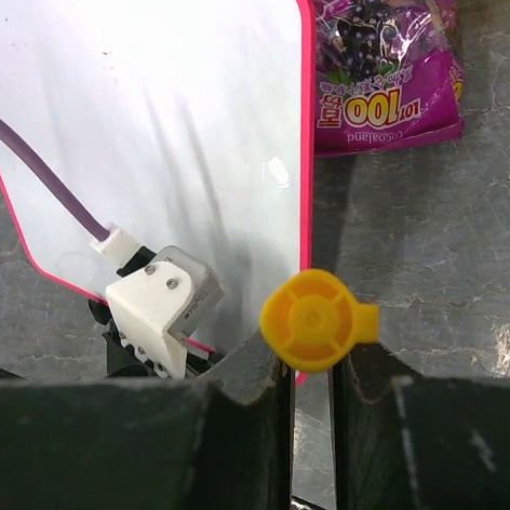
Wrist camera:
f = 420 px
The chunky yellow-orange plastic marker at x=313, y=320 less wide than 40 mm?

yes

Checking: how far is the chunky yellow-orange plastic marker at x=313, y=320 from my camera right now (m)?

Approximately 0.085 m.

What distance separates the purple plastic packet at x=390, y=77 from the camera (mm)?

The camera is 305 mm from the purple plastic packet at x=390, y=77.

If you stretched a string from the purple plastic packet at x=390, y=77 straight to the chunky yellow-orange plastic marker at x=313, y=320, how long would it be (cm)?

I get 26.6 cm.

